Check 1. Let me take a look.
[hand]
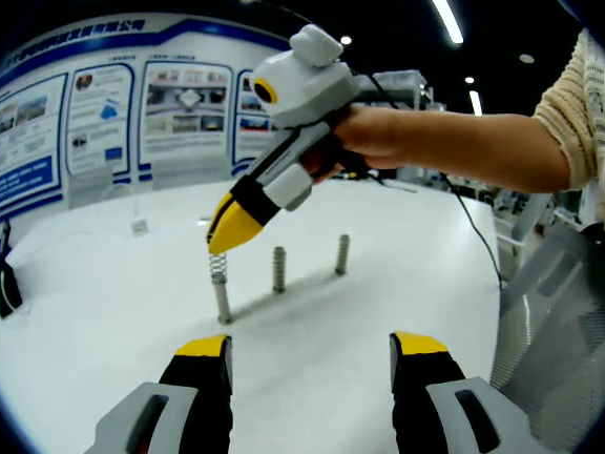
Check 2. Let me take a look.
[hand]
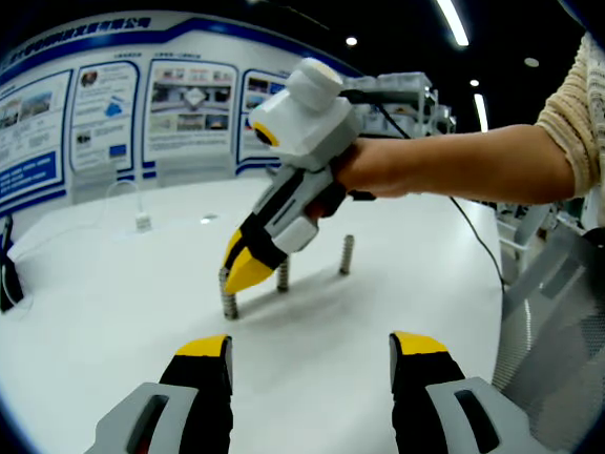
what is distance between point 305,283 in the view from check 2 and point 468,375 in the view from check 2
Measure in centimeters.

approx 22.8cm

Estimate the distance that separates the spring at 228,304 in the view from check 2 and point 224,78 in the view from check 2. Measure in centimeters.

I'd say 236.4cm.

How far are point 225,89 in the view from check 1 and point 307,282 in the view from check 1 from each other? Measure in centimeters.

Approximately 230.7cm.

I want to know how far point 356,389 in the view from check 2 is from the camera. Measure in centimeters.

Close to 13.8cm.

